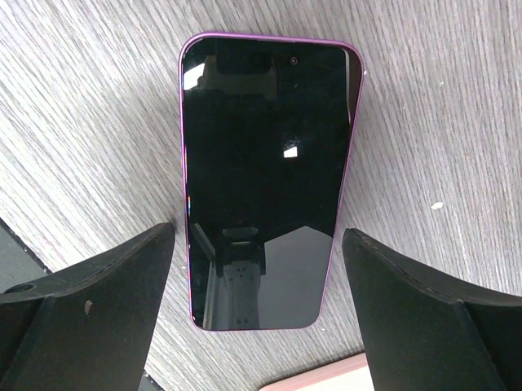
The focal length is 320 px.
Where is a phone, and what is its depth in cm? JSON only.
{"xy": [269, 102], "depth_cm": 12.5}
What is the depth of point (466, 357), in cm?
6.1
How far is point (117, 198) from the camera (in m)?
0.14
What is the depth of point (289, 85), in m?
0.12
